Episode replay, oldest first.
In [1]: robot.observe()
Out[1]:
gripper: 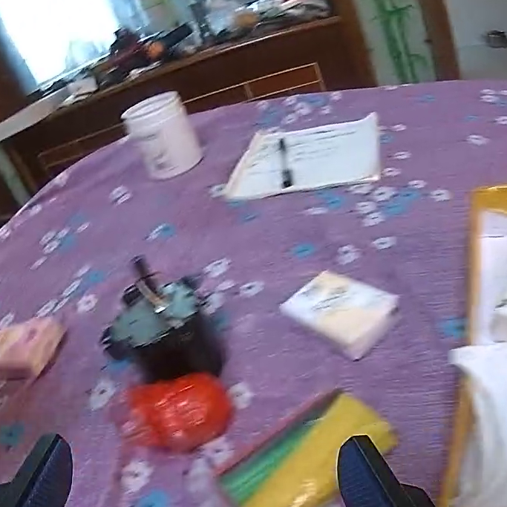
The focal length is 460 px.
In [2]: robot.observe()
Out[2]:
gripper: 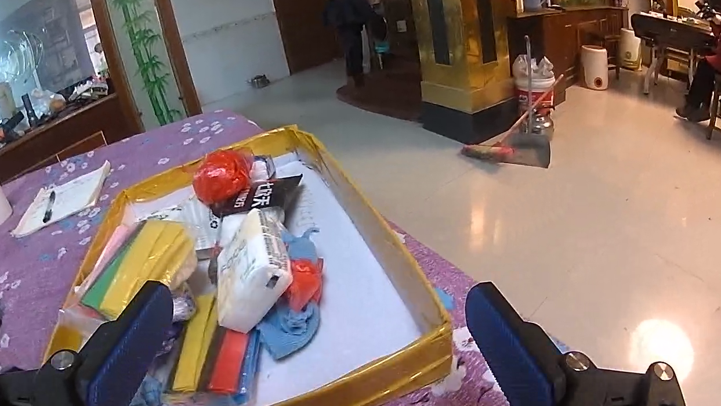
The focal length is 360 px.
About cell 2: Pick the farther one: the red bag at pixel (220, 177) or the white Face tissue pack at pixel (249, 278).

The red bag

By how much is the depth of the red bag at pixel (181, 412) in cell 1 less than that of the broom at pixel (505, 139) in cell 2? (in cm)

155.1 cm

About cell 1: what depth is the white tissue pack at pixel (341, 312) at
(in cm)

Roughly 27.4 cm

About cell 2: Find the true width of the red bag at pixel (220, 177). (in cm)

Roughly 4.5 cm

